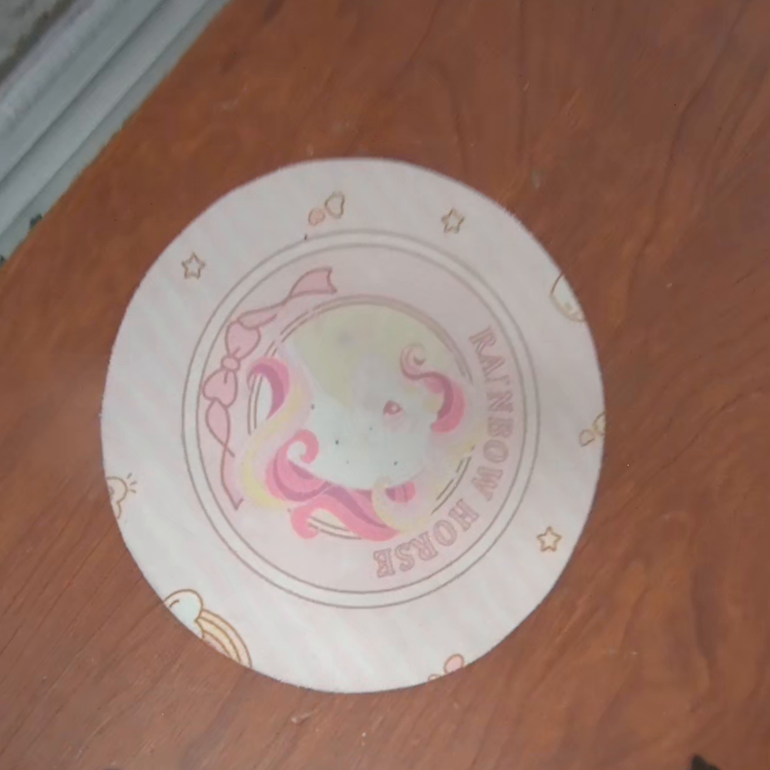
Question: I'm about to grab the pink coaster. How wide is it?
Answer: 17.9 cm

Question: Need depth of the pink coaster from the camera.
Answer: 20.3 cm

